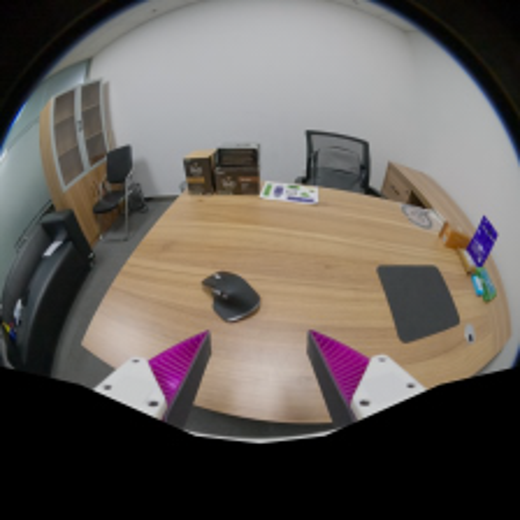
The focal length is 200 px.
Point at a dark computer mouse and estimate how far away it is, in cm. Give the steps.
Pixel: (233, 298)
Edges: (215, 310), (244, 280)
Size in the image = √((244 - 215)² + (310 - 280)²) = 42 px
Real size ≈ 7.8 cm
Distance = focal length × real size / size in the image = 200 × 7.8 / 42 = 37.1 cm
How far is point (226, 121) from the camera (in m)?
1.50
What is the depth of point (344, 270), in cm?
43.8
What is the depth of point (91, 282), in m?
1.29
